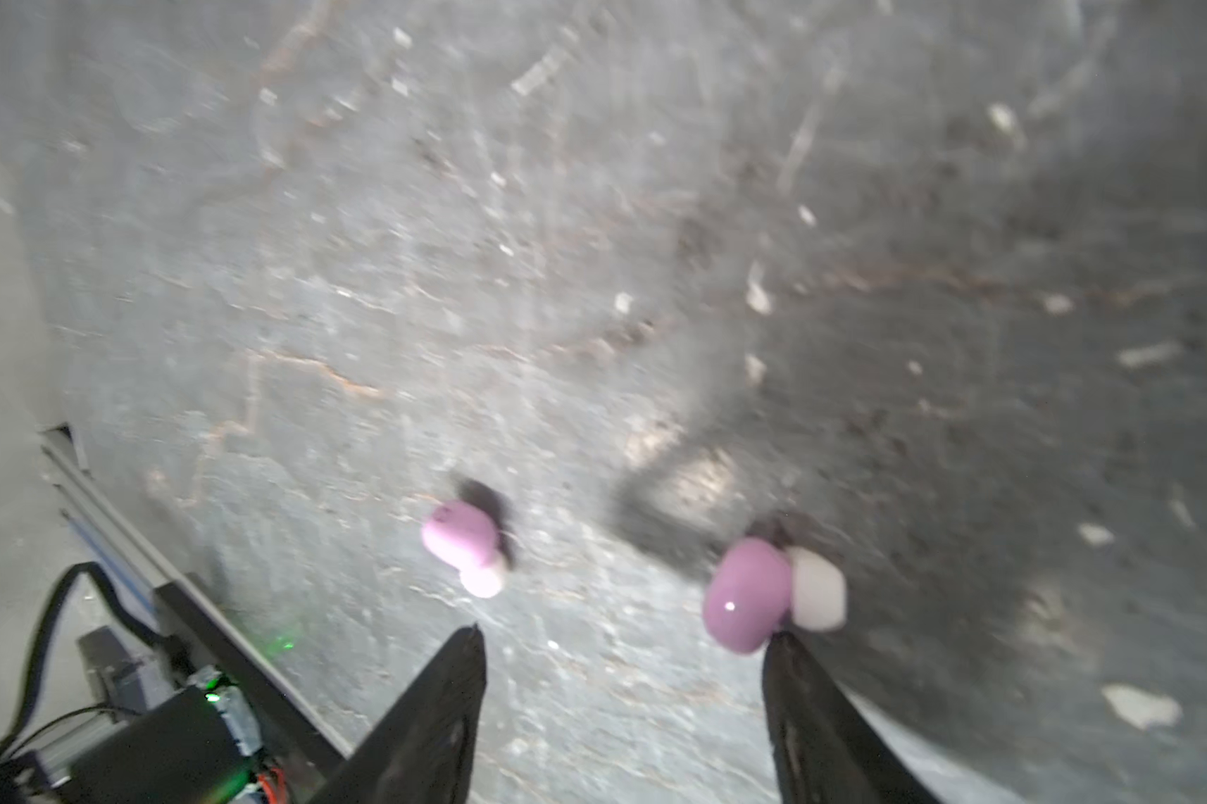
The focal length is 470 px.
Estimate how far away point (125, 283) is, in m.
0.229
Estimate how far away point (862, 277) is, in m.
0.079
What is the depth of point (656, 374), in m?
0.101
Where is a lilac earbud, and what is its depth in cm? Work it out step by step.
Pixel: (459, 532)
Edge pixels: (435, 509), (504, 579)
Size in the image = √((504 - 435)² + (579 - 509)²) = 98 px
Actual size ≈ 2.7 cm
Depth = focal length × actual size / size in the image = 470 × 2.7 / 98 = 12.9 cm
